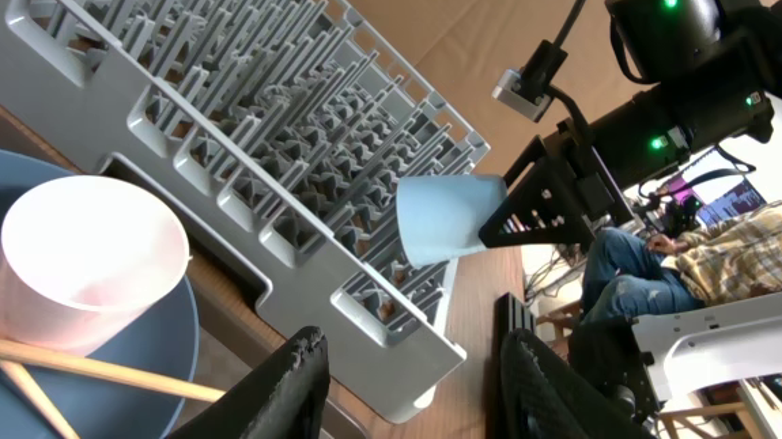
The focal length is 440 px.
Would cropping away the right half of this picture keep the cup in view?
yes
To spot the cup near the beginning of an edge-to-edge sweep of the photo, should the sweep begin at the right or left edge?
left
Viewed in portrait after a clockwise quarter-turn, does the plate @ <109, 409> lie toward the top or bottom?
top
